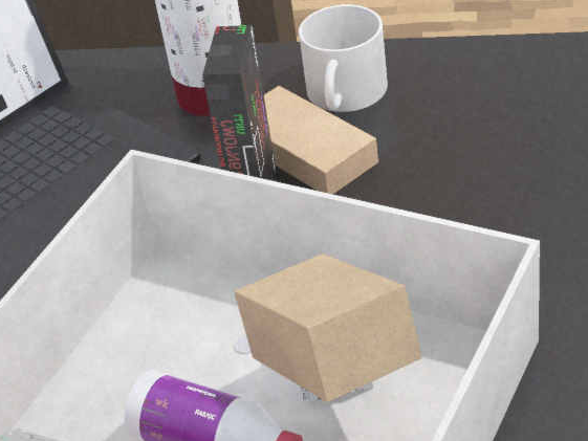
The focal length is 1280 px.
Prompt: What's the depth to the box near (317, 142) in cm?
Response: about 133 centimetres

Prompt: Please tell me the depth of the mug near (347, 68) as seen from the camera. Use cm.
Response: about 138 centimetres

Prompt: Which has the larger distance to the camera, point (109, 63) or point (75, 418)?
Response: point (109, 63)

